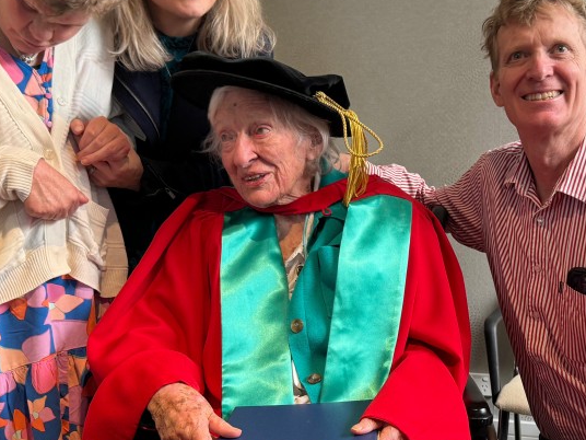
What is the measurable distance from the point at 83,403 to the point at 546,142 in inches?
46.2

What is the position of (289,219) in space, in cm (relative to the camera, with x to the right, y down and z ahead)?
(-1, 0, 197)

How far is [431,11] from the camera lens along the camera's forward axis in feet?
11.2

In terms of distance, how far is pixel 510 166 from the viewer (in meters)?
1.97

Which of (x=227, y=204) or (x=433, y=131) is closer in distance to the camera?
(x=227, y=204)

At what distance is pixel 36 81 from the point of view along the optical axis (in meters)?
1.94

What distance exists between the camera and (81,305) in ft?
6.53

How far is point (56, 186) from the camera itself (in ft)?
6.04

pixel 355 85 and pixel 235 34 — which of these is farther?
pixel 355 85

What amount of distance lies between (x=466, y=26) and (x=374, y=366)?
79.5 inches

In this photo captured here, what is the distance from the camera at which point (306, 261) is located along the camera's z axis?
1.90 m

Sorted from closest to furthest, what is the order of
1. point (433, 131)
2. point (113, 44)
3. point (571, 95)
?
point (571, 95) → point (113, 44) → point (433, 131)

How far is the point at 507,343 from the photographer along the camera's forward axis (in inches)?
138

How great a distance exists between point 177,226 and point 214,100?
1.05 ft

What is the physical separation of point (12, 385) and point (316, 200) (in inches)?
30.4

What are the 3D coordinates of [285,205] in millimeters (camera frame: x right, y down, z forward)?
(-14, -33, 1927)

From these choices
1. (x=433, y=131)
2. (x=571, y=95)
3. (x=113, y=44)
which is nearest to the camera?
(x=571, y=95)

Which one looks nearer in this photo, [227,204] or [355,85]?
[227,204]

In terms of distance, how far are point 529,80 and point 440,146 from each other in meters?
1.71

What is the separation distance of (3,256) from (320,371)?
0.72 m

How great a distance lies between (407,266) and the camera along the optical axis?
6.13 ft

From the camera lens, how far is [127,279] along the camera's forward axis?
2.02 m

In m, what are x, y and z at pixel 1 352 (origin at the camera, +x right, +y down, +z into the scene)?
(-0.62, 0.29, 1.90)
